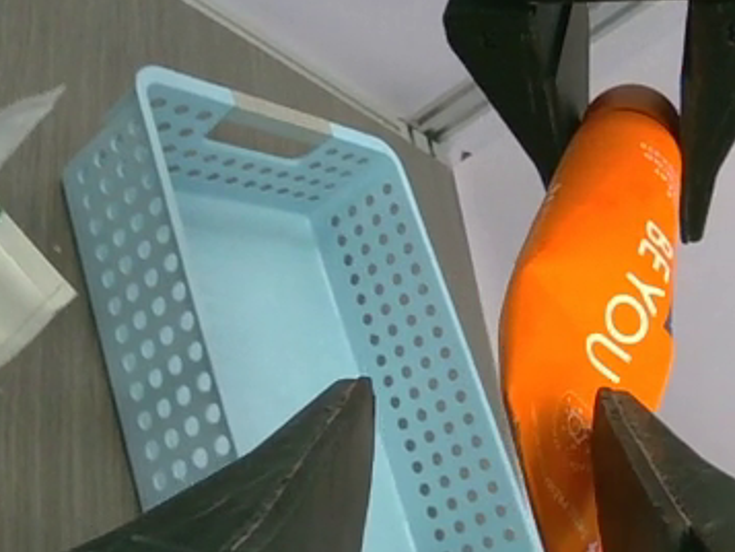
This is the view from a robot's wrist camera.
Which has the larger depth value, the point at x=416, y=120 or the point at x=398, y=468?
point at x=416, y=120

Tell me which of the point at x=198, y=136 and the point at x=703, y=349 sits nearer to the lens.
point at x=198, y=136

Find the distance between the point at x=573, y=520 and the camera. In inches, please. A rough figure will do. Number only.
5

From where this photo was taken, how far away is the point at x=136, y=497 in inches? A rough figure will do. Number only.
17

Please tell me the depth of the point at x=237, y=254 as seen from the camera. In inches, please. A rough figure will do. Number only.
22

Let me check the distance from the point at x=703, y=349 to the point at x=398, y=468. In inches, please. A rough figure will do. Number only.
10

